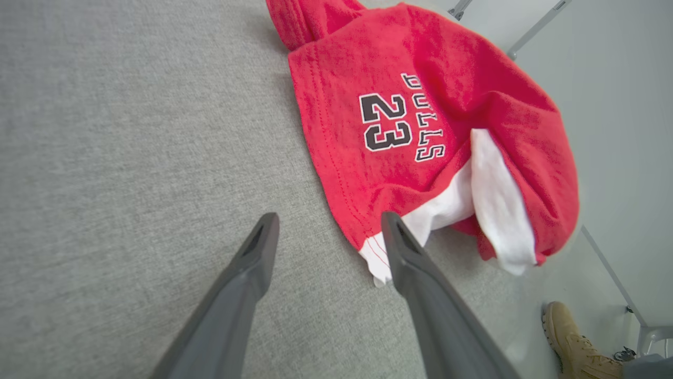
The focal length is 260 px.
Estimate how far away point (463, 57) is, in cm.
17.8
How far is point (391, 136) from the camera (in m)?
0.17
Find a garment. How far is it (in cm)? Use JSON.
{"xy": [433, 125], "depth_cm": 17.7}
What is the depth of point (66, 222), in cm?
9.8
